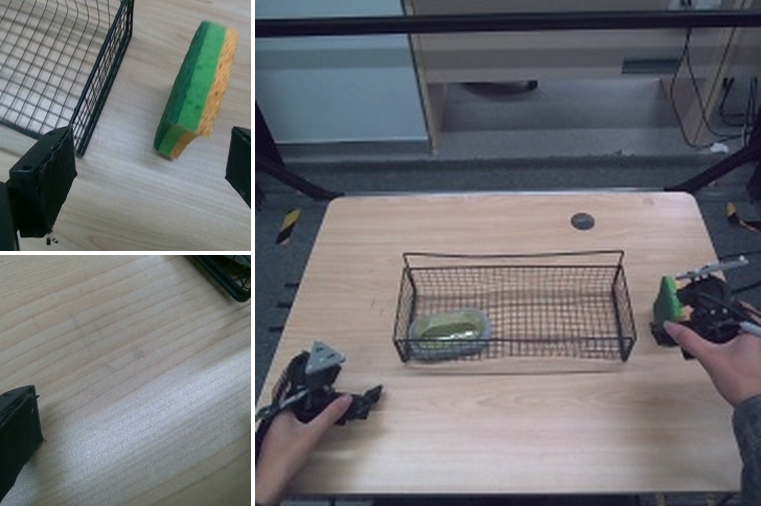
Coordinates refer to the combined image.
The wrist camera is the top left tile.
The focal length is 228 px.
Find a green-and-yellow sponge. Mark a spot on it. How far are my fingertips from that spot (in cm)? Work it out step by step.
Where the fingertips would meet: pixel (149, 138), depth ≈ 11.2 cm
Green-and-yellow sponge: pixel (195, 89), depth ≈ 12.7 cm
Forward = object depth - fingertip depth = 12.7 - 11.2 = 1.5 cm
Right of the fingertips ≈ 2.7 cm
Down from the fingertips ≈ -2.7 cm
Straight-line distance = √(forward² + right² + down²) = √(1.5² + 2.7² + (-2.7)²) = 4.1 cm
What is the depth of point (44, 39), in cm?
24.4
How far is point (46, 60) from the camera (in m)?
0.237
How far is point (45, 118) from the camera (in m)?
0.220
